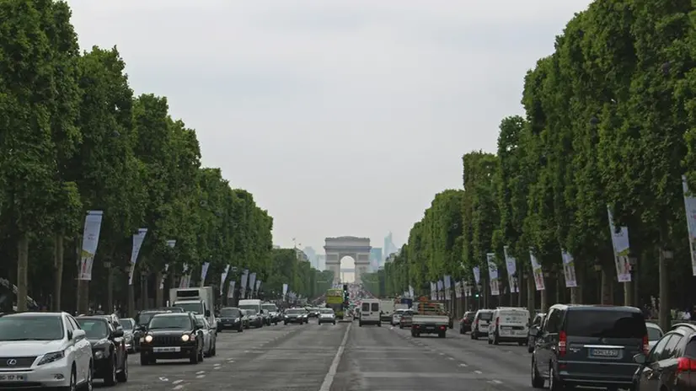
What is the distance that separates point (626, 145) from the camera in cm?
4338

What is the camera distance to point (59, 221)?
50.1 m

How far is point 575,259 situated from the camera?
66.6 meters

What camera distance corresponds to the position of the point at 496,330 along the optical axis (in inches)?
2697

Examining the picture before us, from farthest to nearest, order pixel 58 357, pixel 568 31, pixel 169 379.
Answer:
pixel 568 31, pixel 169 379, pixel 58 357

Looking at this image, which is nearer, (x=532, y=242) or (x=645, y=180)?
(x=645, y=180)

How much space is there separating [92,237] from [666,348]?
1654 inches

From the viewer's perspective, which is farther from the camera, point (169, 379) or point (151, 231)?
point (151, 231)

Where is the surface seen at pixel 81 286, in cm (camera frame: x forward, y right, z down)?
(6881, -1357, 461)

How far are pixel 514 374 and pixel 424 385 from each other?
21.9ft

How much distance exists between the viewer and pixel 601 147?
4919cm

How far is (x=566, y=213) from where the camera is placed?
206 ft

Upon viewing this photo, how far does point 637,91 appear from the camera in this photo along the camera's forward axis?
41938mm

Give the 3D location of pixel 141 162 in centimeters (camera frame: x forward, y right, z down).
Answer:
(7344, -1123, -181)

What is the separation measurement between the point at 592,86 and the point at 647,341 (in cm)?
2679

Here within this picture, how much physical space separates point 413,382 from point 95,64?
1261 inches

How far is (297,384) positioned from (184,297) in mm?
49783

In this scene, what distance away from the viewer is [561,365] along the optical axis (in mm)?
26609

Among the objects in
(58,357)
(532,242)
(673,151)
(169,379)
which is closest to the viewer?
(58,357)

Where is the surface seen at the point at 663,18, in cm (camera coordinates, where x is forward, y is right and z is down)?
(3959, 924, -519)

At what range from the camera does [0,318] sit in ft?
83.9

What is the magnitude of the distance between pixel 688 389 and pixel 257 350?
39.9 m

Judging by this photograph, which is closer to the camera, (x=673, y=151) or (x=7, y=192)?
(x=673, y=151)
